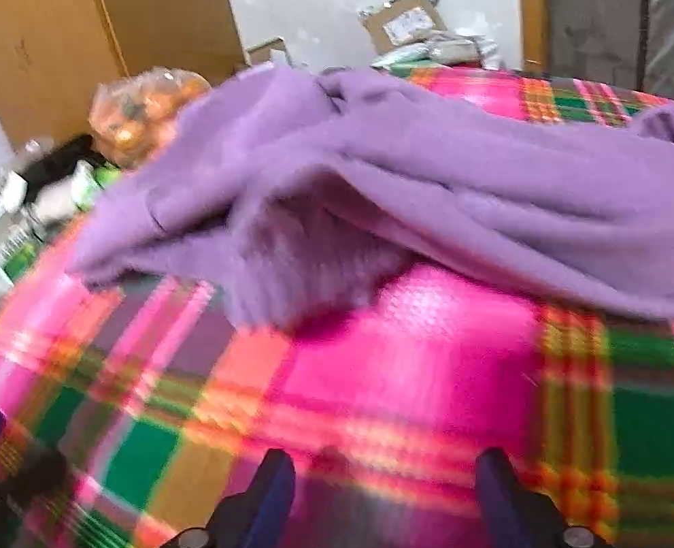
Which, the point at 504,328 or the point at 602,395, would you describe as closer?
the point at 602,395

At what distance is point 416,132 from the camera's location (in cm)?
20.7

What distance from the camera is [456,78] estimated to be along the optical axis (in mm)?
433

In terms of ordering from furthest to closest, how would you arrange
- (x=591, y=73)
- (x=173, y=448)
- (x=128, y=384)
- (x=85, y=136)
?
(x=591, y=73)
(x=85, y=136)
(x=128, y=384)
(x=173, y=448)

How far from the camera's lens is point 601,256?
0.144 meters

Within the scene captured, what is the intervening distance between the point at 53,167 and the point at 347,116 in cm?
88.5

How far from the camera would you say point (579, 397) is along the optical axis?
125 millimetres

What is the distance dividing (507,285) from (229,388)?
0.124 meters

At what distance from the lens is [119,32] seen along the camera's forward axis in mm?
869

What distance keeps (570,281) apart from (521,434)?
62mm

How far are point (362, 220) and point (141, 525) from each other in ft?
0.465

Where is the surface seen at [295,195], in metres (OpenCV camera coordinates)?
(-0.013, -0.024, 0.127)

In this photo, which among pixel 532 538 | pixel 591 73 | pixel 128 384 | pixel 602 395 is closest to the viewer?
pixel 532 538

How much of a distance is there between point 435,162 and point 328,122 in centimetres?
6.7

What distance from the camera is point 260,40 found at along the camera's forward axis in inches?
51.52

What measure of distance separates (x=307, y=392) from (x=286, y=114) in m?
0.187

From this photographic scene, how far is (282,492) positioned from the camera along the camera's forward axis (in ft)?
0.324

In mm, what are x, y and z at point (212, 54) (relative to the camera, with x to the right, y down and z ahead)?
(-430, -749, 1234)

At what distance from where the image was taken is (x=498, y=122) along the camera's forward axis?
21.5 cm

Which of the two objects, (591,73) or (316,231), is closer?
(316,231)

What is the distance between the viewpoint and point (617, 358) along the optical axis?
0.132m

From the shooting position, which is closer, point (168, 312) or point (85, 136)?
point (168, 312)

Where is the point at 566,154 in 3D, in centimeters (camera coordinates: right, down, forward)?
(11.7, -6.8, 19.2)
